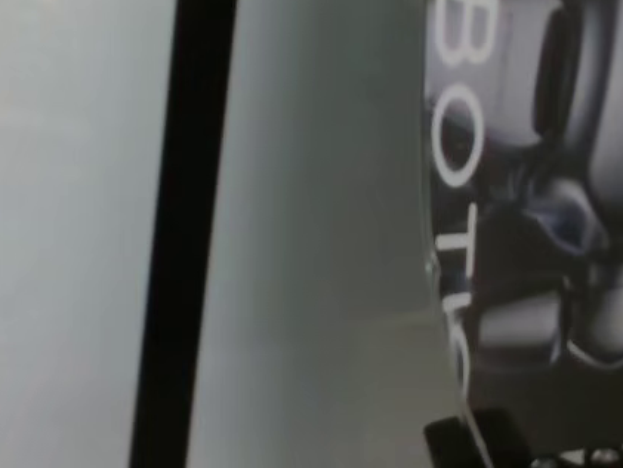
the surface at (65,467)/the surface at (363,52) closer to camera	surface at (65,467)
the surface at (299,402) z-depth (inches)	9.2
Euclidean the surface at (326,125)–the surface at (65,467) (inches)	4.0
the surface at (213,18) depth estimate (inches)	7.7
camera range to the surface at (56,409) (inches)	7.5
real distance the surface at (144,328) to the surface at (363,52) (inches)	3.4
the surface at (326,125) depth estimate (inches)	8.8
